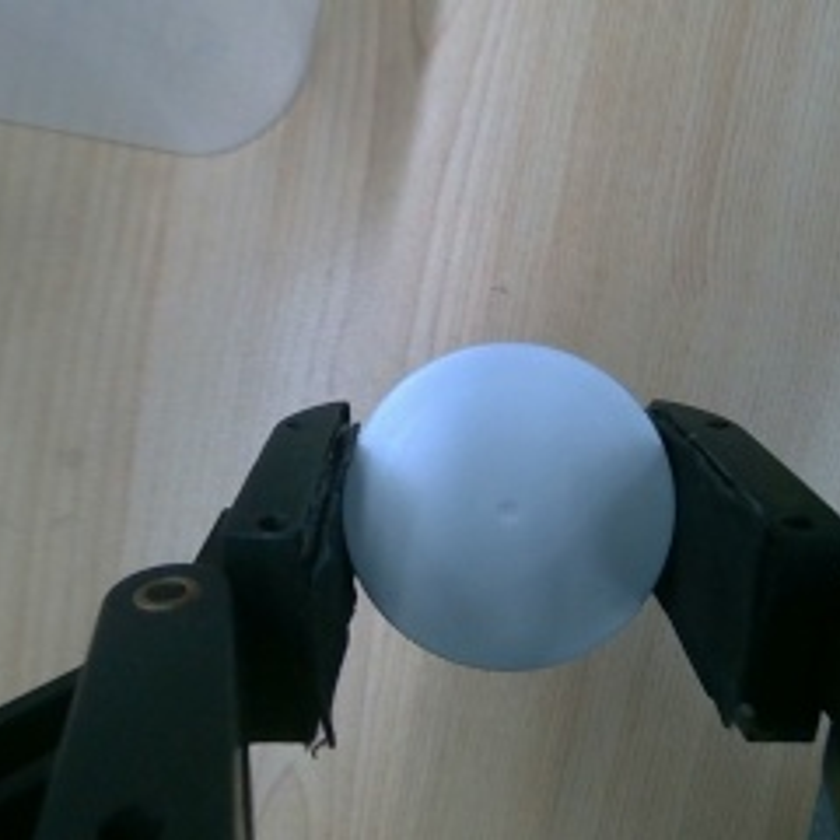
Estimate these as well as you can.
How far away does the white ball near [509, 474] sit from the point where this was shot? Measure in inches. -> 3.3 in.
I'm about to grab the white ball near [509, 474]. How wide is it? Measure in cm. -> 3.7 cm.
